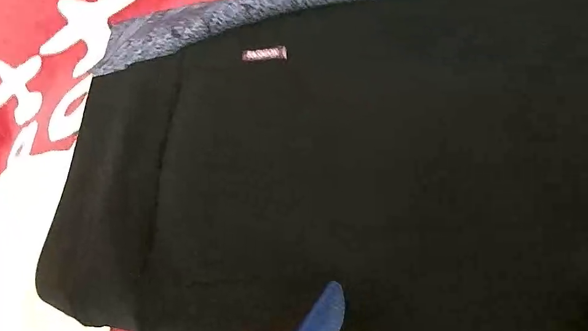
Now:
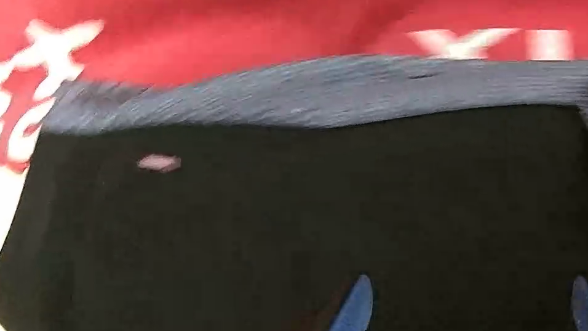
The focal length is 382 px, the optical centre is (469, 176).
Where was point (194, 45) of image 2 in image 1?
out of view
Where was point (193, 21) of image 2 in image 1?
out of view
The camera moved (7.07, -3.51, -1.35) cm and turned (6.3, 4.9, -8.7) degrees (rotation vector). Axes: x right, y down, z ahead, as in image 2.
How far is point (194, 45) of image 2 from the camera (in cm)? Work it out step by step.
Same point in image 1: out of view, so can't triangulate
Estimated depth ≈ 20.1 cm
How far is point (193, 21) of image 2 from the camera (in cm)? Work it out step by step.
Same point in image 1: out of view, so can't triangulate
Estimated depth ≈ 20.7 cm
